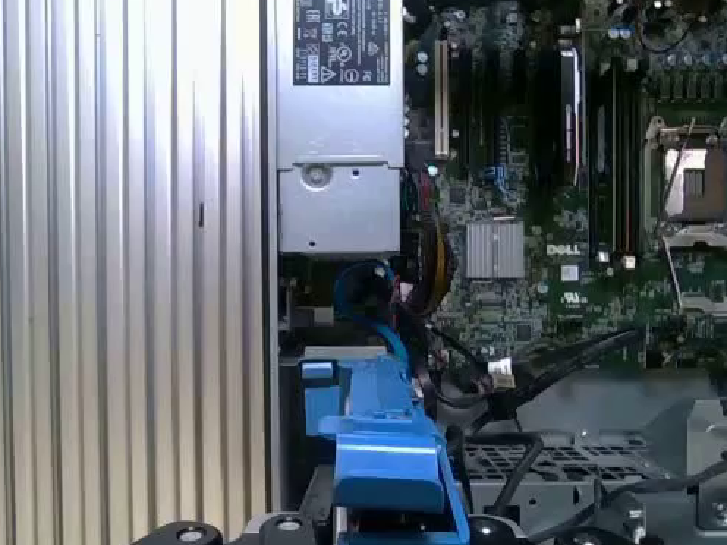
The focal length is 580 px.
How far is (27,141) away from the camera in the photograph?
18.09 inches

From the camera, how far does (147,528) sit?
0.45 meters

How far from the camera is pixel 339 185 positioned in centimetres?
30.2

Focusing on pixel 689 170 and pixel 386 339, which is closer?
pixel 386 339

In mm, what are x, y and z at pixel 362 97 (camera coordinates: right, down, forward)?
(-1, -89, 303)

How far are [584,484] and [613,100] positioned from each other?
0.875 feet

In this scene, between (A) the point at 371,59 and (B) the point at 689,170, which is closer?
(A) the point at 371,59

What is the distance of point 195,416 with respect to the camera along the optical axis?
1.497ft

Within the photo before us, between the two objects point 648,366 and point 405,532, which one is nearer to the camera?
point 405,532

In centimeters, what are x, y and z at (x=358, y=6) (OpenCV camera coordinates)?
(-0.3, -13.5, 30.4)

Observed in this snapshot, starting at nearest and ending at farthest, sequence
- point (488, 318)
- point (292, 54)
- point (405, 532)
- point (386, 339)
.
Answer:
point (405, 532) < point (292, 54) < point (386, 339) < point (488, 318)

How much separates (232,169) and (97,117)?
11.7cm

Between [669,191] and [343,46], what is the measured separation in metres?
0.28

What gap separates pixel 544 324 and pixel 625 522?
0.16 m

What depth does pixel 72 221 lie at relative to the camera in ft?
1.50

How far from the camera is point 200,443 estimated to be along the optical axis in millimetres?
456

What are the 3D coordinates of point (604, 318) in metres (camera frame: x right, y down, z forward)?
(0.185, 0.036, 0.454)

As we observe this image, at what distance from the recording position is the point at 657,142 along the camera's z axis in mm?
456

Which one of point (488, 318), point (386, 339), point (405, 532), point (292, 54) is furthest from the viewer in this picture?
point (488, 318)

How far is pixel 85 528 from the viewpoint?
44.8cm

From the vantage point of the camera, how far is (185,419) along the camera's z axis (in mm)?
456

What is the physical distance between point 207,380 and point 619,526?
0.31 meters

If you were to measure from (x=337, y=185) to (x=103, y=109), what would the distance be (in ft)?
0.88
